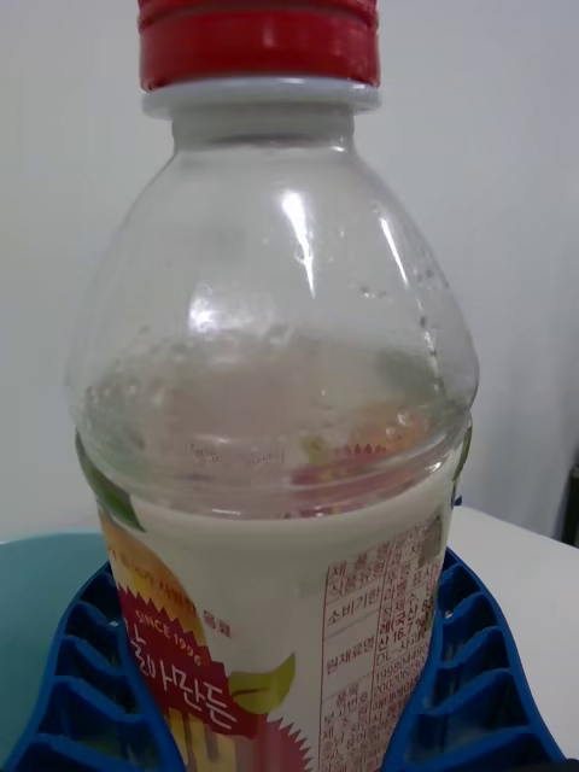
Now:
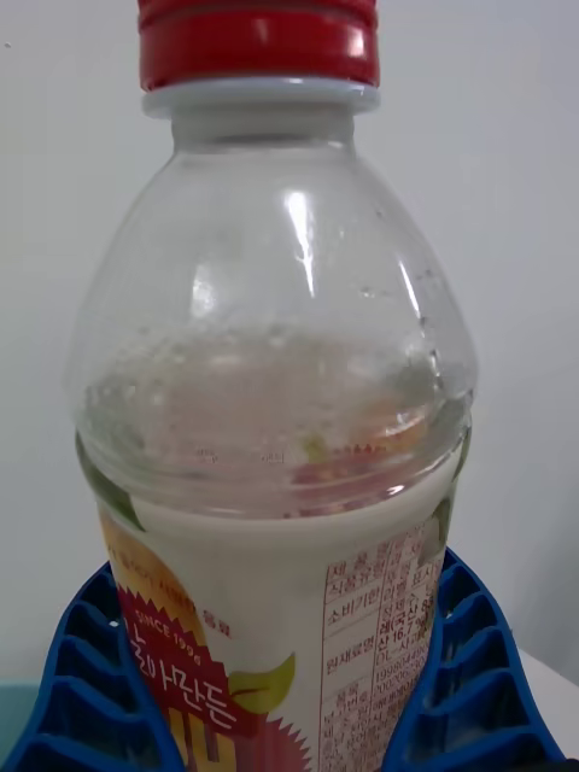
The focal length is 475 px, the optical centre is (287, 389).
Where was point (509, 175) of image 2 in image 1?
[422, 59]
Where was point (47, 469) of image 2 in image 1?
[26, 355]
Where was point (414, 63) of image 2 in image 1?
out of view
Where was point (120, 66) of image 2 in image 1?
out of view
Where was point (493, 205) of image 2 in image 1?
[411, 90]
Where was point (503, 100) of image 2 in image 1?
out of view
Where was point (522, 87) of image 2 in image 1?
out of view
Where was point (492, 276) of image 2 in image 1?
[415, 162]
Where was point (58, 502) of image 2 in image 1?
[41, 387]
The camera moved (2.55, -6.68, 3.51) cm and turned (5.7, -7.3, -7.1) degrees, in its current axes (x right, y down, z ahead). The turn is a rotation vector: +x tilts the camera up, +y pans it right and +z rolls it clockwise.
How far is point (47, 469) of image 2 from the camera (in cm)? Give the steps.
Match in image 1: (26, 355)
Lens distortion: small
Without the rotation = (26, 355) rotated by (-5.7, 7.3, 7.1) degrees = (104, 376)
Disparity in y = 376 - 469 = -93 px
Pixels from centre = 376 - 389 = -13 px
Depth = (focal length * move down - pixels from centre * move ahead) / disparity = (475 * (-6.68) - (-13) * 3.51) / (-93) = (-3173 - (-45.63)) / (-93) = -3127.37 / (-93) = 33.6 cm
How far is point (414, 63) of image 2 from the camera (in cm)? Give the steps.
Match in image 1: out of view, so can't triangulate
Depth by eye ≈ 41.7 cm
